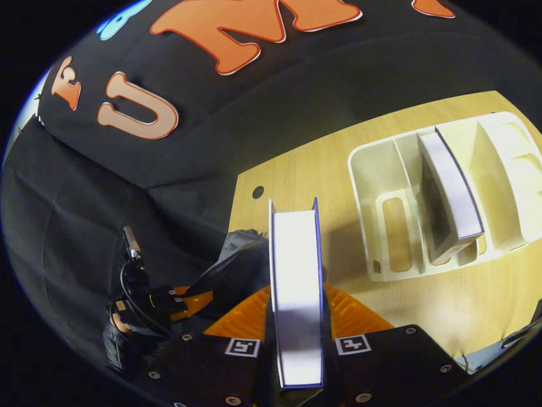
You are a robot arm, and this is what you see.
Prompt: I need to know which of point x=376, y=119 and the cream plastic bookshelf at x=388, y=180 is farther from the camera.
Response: point x=376, y=119

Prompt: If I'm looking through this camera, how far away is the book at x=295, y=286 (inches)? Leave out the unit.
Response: 5.0

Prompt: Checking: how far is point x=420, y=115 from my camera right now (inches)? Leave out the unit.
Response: 16.2

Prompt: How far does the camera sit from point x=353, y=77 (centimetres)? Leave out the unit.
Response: 37.5

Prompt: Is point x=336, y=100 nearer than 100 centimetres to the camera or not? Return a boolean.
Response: true

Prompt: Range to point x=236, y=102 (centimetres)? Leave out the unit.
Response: 47.8

